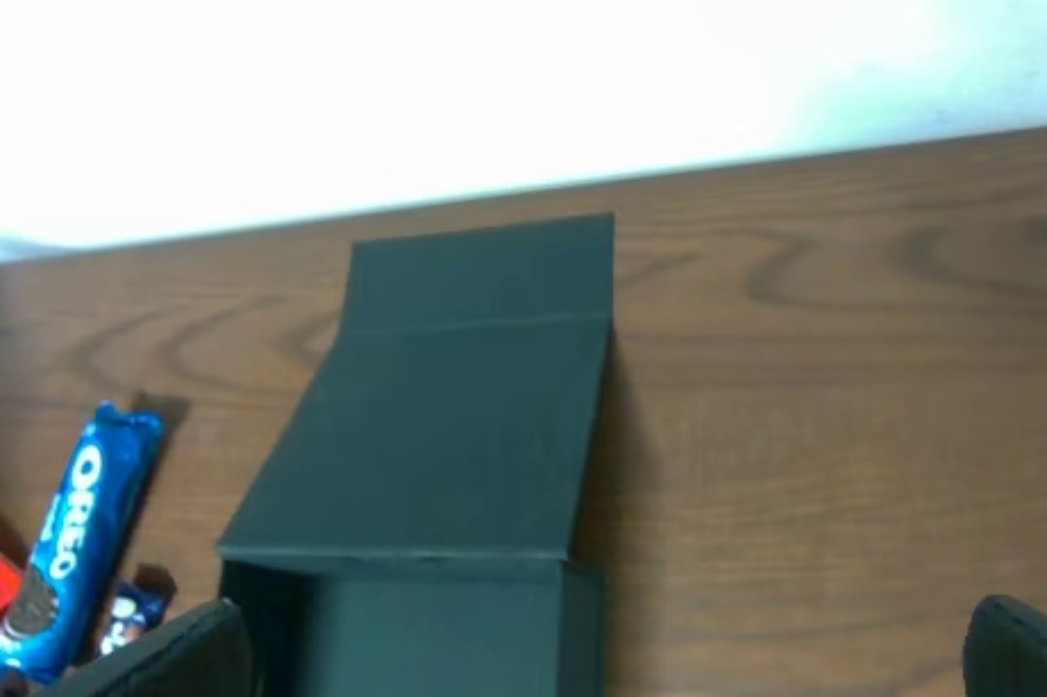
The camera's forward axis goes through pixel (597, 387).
Question: What is the position of the blue Oreo packet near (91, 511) expressed in the camera frame? Axes: x right, y down, z forward. Answer in millimeters.
Answer: -337, 84, 487

